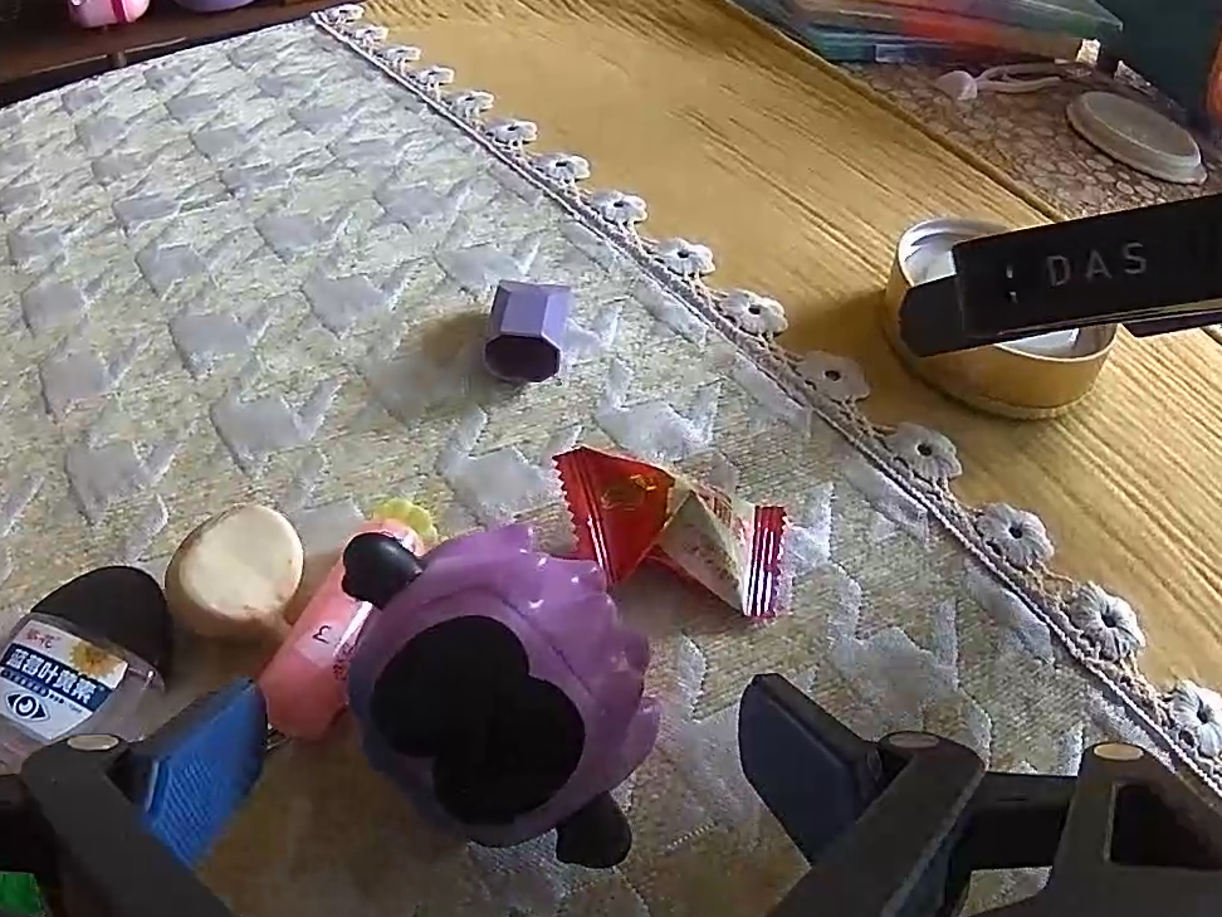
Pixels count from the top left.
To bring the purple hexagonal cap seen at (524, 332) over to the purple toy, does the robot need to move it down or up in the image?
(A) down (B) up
A
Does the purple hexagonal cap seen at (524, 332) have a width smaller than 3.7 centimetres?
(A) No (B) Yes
B
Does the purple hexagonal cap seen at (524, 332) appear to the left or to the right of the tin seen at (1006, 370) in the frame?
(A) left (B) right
A
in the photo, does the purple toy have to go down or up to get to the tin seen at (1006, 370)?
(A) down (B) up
B
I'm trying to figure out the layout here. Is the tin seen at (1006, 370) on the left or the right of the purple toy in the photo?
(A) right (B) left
A
